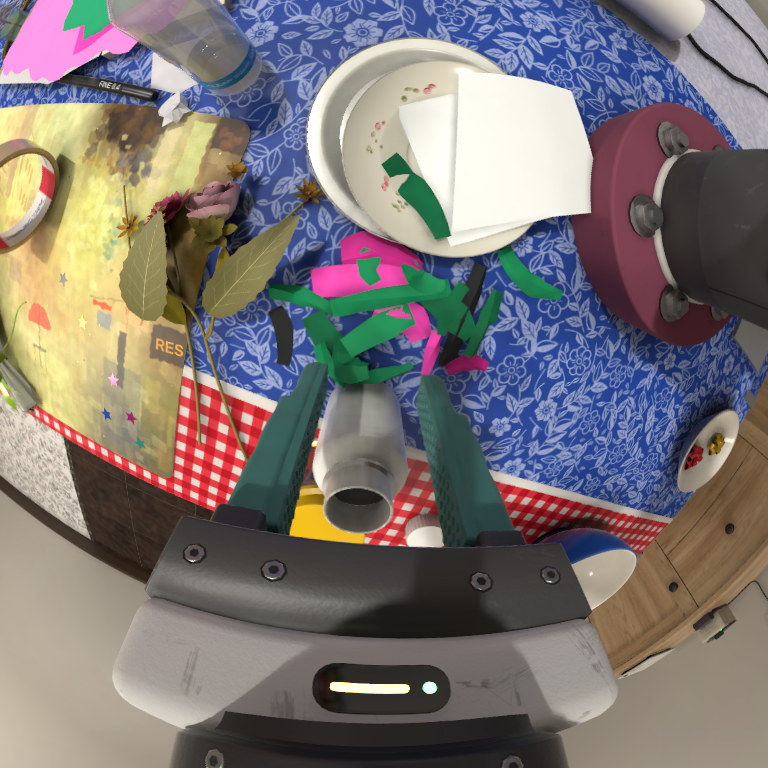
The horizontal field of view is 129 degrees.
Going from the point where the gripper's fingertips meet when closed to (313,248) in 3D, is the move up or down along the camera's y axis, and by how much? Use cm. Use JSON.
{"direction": "up", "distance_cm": 8.2}

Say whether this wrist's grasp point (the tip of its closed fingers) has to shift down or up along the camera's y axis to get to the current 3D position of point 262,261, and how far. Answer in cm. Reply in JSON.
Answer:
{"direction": "up", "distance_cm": 6.2}

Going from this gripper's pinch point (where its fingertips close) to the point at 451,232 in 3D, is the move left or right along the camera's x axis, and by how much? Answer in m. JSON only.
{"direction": "right", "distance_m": 0.042}

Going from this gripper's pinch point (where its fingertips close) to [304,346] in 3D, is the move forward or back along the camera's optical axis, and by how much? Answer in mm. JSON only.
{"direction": "forward", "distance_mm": 50}

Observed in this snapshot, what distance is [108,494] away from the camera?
130.0 centimetres

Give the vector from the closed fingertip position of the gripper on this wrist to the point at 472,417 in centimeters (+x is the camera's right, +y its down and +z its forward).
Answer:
(7.0, 2.4, 7.6)

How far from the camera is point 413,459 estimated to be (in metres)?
0.26

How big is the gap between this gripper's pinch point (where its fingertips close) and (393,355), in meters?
0.06

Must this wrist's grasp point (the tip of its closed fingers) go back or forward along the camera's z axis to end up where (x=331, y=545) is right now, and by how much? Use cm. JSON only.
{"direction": "back", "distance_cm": 11.0}

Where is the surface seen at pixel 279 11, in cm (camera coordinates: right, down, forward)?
(-6.7, -24.0, 11.7)

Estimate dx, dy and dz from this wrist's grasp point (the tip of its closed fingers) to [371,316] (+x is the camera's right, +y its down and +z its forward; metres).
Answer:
(-0.003, -0.042, 0.043)

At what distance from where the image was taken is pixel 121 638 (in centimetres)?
112.4

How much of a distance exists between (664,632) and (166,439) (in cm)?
136.0

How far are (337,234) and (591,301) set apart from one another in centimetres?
17.9

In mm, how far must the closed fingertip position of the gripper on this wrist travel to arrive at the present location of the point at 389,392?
53

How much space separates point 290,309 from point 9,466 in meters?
2.79

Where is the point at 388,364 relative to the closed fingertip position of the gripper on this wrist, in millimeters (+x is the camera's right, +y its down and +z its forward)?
(8, -13, 57)

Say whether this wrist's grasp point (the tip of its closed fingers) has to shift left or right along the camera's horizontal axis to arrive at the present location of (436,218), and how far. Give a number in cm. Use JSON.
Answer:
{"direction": "right", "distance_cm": 3.4}

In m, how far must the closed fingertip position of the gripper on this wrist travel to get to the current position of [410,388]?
0.07

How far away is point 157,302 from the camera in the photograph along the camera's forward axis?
0.16 metres
